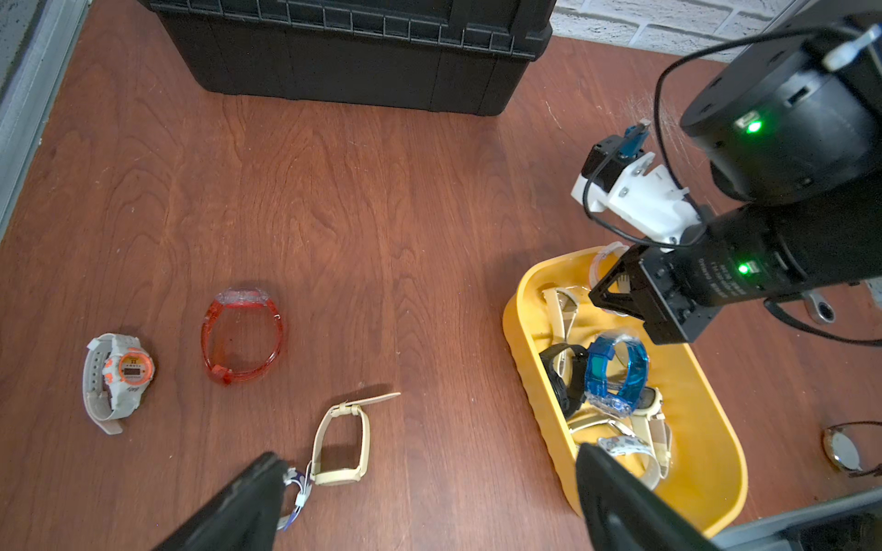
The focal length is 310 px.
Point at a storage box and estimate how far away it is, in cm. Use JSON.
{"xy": [427, 54], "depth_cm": 34.5}
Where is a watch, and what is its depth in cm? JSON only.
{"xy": [117, 360], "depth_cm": 23.7}
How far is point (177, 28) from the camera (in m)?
0.298
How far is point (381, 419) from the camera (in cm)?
28.7
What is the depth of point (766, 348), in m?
0.397
